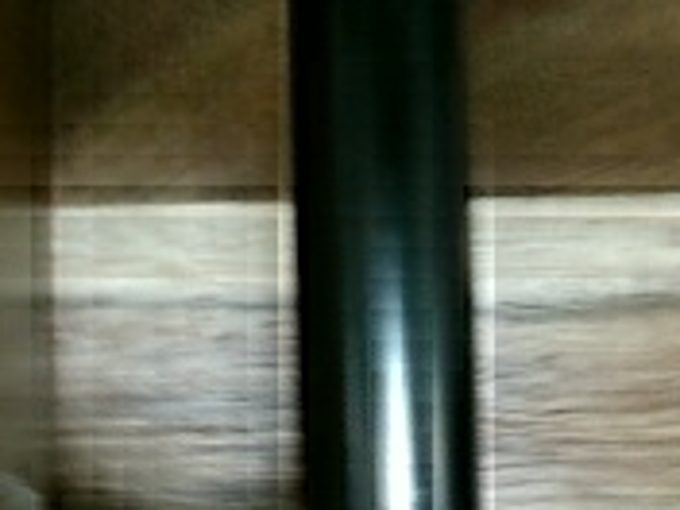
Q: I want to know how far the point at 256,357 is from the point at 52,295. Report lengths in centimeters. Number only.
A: 3.6
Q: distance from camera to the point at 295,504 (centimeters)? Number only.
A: 20.5
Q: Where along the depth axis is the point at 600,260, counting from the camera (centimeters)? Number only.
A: 21.0
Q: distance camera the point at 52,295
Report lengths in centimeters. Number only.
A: 20.2
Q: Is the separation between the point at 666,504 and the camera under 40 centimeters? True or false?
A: True
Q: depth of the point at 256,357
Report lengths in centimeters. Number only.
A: 20.5
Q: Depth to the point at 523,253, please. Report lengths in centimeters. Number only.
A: 20.9
